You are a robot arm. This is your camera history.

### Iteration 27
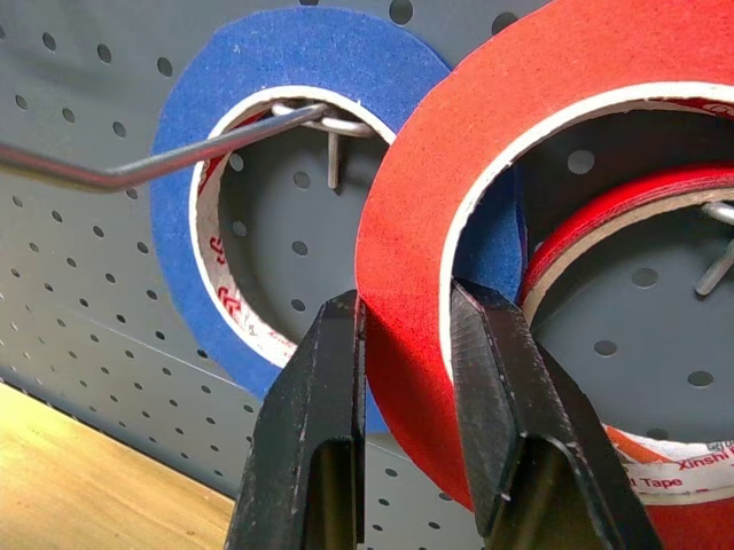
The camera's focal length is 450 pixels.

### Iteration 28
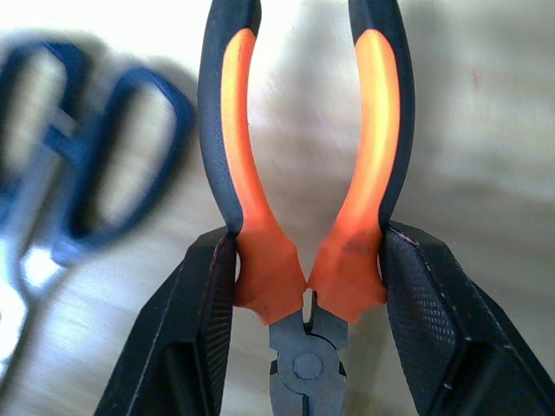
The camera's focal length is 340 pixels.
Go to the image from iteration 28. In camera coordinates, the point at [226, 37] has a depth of 7.8 centimeters.
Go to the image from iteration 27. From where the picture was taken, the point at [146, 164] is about 7.5 centimeters away.
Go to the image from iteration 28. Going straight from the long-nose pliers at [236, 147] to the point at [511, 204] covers 9.4 centimeters.
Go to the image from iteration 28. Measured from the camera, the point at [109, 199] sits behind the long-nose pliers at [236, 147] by 5.1 centimeters.
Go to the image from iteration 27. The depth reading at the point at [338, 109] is 10.8 centimeters.
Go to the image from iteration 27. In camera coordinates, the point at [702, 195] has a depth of 9.0 centimeters.
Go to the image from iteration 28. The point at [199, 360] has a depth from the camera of 6.1 centimeters.
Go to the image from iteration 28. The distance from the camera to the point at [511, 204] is 11.3 centimeters.
